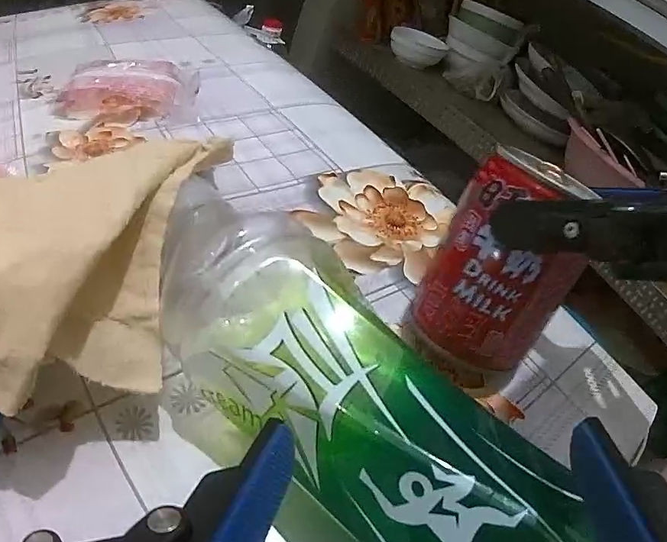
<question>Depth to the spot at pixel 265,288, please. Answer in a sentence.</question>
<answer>The spot at pixel 265,288 is at a depth of 5.6 in.</answer>
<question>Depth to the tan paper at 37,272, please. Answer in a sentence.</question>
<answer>The tan paper at 37,272 is at a depth of 4.4 in.</answer>
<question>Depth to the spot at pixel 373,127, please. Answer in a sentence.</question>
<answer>The spot at pixel 373,127 is at a depth of 51.0 in.</answer>
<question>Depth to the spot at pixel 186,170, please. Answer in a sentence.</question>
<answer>The spot at pixel 186,170 is at a depth of 7.3 in.</answer>
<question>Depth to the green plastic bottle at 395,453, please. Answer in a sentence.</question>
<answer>The green plastic bottle at 395,453 is at a depth of 4.5 in.</answer>
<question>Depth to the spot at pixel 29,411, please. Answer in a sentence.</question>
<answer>The spot at pixel 29,411 is at a depth of 5.9 in.</answer>
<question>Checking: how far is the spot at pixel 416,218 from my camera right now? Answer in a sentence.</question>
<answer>The spot at pixel 416,218 appears at a camera distance of 11.8 in.</answer>
